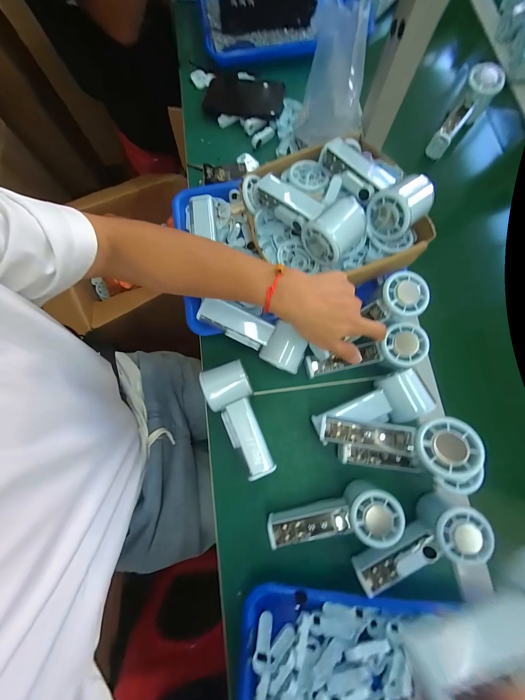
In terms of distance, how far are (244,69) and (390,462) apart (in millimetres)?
715

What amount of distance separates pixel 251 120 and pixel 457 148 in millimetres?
436

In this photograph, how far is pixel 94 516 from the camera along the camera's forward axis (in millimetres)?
237

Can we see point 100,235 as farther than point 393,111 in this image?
No

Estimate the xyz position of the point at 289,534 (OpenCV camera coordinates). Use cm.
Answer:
(3.3, 22.2, 30.8)

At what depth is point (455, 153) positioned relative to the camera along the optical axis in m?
0.545

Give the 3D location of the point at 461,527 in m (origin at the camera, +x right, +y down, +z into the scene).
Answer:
(0.217, 0.194, 0.279)

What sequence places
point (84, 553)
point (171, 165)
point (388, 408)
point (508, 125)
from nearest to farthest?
point (84, 553)
point (388, 408)
point (508, 125)
point (171, 165)

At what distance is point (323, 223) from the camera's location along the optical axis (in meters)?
0.289

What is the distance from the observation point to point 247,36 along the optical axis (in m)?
0.514

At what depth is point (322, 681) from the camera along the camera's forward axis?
287mm

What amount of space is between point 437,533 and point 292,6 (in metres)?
0.896

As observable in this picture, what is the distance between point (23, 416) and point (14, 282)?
0.099m

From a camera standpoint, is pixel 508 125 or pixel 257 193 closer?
pixel 257 193

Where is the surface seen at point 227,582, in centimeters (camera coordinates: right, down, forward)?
(-4.6, 30.5, 33.6)

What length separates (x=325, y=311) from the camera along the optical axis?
0.843ft

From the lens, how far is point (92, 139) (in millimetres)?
1088

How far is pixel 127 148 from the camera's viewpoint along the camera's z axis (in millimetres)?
819

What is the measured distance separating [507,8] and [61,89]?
4.260 ft

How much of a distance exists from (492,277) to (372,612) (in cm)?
77.1

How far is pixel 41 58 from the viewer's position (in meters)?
0.842

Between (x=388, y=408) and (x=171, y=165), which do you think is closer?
(x=388, y=408)

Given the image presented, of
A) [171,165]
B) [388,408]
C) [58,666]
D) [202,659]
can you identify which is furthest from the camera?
[171,165]
